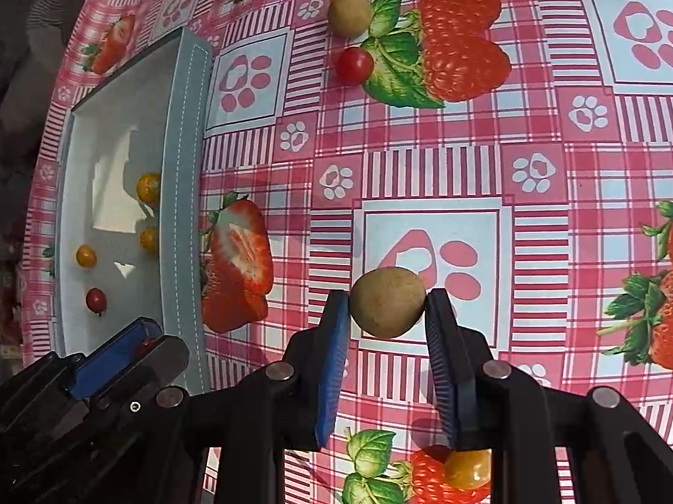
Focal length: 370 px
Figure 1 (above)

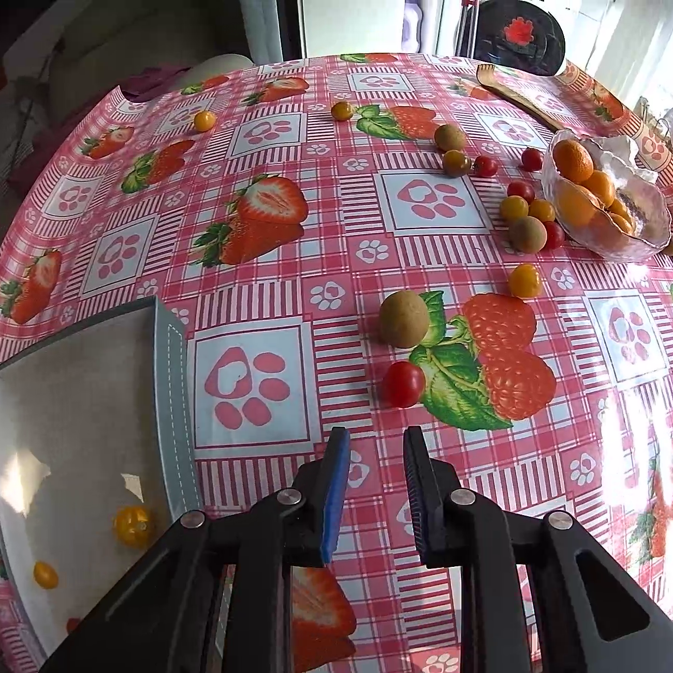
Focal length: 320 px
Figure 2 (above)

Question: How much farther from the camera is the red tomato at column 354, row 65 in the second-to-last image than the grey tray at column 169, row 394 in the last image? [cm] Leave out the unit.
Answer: 5.0

